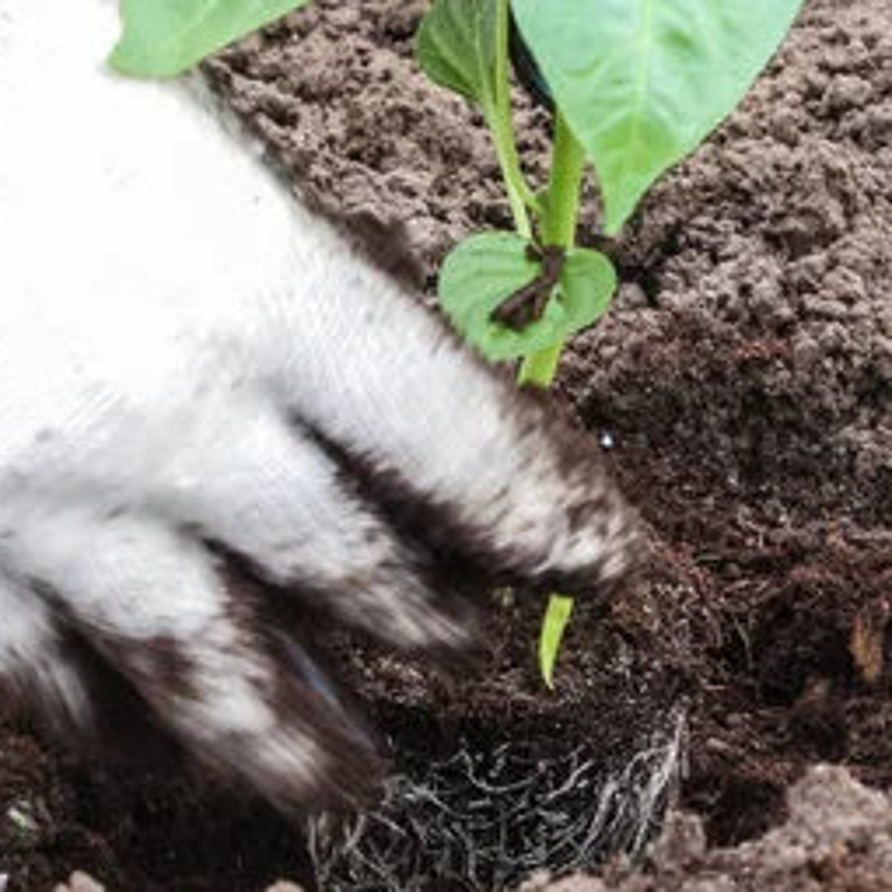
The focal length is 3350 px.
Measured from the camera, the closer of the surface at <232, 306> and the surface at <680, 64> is the surface at <680, 64>.
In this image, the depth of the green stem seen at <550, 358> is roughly 65.5 cm.
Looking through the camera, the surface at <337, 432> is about 61.7 cm away.
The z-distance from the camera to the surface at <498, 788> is 69.9 cm.
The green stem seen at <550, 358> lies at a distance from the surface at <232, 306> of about 8.3 cm.
